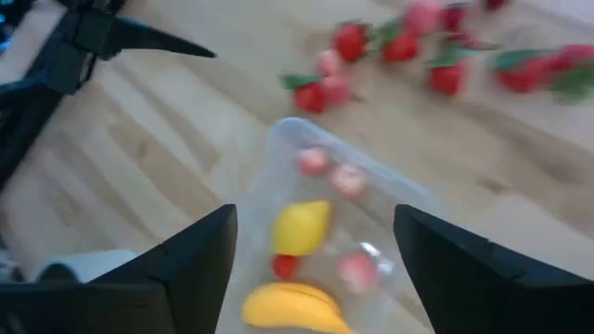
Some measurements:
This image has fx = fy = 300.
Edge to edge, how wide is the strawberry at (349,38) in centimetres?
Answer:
3.1
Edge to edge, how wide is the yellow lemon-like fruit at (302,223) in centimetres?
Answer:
4.7
